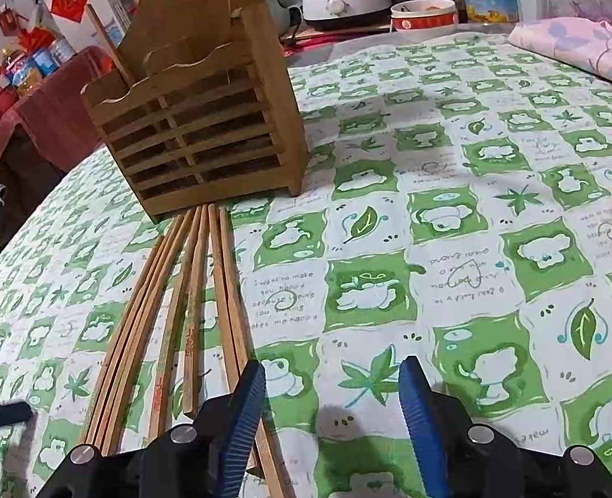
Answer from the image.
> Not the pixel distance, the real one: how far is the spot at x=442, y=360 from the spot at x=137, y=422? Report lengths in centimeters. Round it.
15 centimeters
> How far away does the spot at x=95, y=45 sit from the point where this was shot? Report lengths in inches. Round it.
65 inches
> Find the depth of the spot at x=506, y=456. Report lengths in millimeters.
59 millimeters
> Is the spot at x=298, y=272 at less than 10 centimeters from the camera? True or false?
false
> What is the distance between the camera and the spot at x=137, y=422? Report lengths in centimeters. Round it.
15 centimeters
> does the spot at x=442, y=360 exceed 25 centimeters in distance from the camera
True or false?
false
